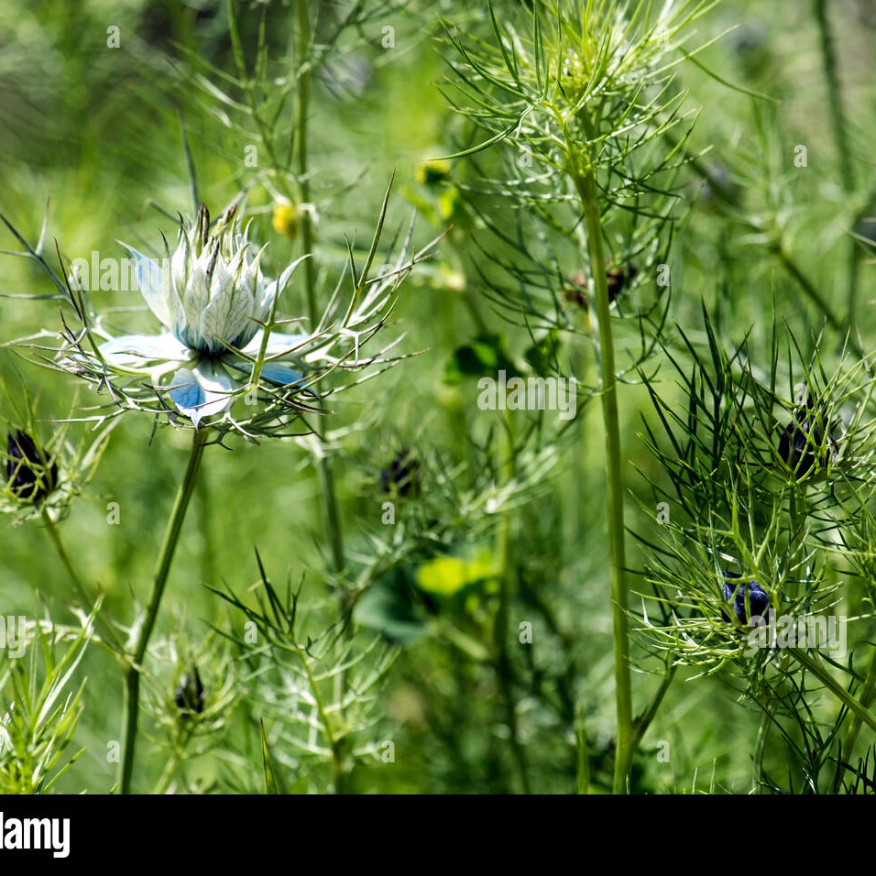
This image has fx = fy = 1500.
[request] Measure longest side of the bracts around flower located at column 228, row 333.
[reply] ~4.9 cm.
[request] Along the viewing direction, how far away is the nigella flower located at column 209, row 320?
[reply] ~19.8 cm.
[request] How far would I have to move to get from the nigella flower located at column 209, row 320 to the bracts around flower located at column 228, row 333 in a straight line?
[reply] ~0.3 cm.
